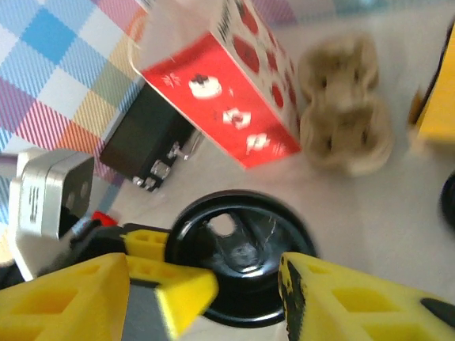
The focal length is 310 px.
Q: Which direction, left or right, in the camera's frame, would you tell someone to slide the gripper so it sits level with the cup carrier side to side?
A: right
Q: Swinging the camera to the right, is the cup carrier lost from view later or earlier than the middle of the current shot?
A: later
